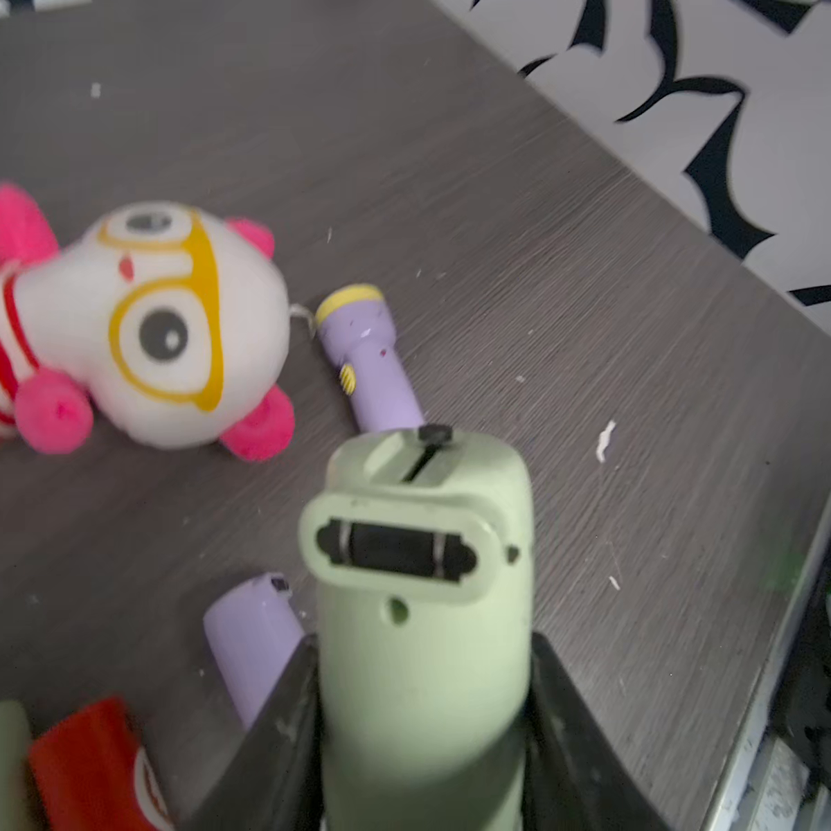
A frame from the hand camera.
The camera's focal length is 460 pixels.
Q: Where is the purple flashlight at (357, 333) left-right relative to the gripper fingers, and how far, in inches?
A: 1.3 in left
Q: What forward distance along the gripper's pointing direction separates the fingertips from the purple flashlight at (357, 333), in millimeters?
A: 202 mm
